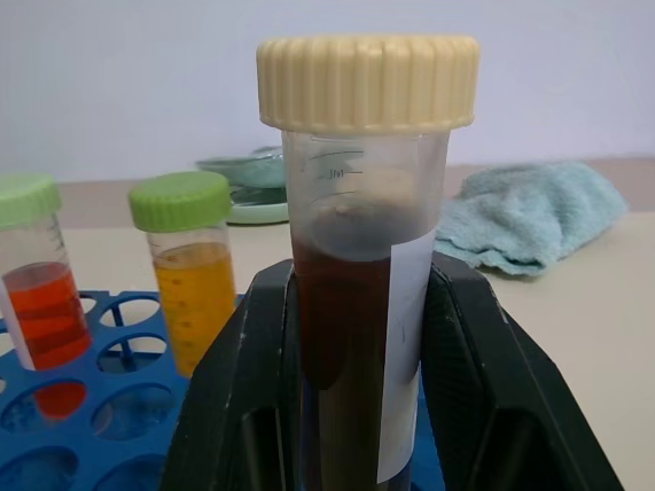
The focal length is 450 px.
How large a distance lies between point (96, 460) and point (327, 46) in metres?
0.144

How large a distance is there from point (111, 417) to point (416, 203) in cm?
15.0

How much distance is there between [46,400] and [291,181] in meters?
0.159

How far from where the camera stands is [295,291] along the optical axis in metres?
0.081

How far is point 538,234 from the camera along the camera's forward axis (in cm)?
34.1

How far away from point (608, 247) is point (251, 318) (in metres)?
0.389

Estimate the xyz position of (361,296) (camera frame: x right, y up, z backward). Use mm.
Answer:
(5, -8, -74)

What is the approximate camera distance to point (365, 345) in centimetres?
7.7

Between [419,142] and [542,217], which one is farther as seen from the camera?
[542,217]

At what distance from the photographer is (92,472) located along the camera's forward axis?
0.136 meters

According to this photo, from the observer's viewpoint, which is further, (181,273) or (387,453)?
(181,273)

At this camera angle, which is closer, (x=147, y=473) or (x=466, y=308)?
(x=466, y=308)

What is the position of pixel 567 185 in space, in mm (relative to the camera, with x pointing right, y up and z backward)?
(195, 49, -375)

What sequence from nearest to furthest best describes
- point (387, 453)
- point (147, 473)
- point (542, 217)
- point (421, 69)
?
1. point (421, 69)
2. point (387, 453)
3. point (147, 473)
4. point (542, 217)

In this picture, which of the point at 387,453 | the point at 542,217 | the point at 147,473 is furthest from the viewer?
the point at 542,217

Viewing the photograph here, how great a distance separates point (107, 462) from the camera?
14.0 centimetres

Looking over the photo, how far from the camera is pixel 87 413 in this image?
15.9cm

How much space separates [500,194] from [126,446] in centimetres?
35.3

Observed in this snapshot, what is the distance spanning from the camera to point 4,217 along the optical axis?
0.501ft

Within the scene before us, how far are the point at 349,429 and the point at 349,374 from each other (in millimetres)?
13

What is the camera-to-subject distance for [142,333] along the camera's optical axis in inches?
7.93

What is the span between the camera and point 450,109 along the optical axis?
66 millimetres

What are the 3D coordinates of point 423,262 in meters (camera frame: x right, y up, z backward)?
(0.016, -0.003, -0.076)
